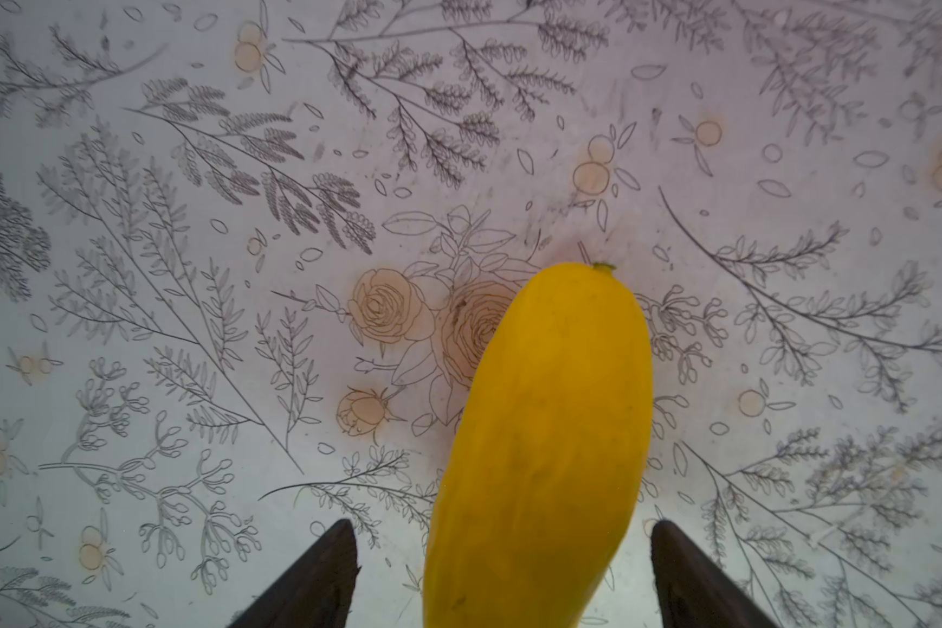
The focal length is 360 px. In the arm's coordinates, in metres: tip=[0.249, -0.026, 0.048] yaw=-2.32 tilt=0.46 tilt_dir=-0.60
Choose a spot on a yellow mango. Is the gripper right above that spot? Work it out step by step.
Yellow mango: at (540, 486)
Going straight down, the gripper lands at: (503, 540)
Gap right in the image ≈ 0.010 m
Gap up in the image ≈ 0.016 m
Image right, in the arm's axes = (cos(yaw), sin(yaw)) = (cos(-2.32), sin(-2.32)) = (-0.681, -0.732)
Image up, in the arm's axes = (-sin(yaw), cos(yaw)) = (0.732, -0.681)
Move = gap right * image right + gap up * image up = 0.010 * (-0.681, -0.732) + 0.016 * (0.732, -0.681) = (0.005, -0.018) m
New position = tip + move = (0.249, -0.026) + (0.005, -0.018) = (0.254, -0.044) m
Distance to move = sqrt(0.005^2 + (-0.018)^2) = 0.019 m
Lined up (within 0.02 m)? 0.019 < 0.02, so yes
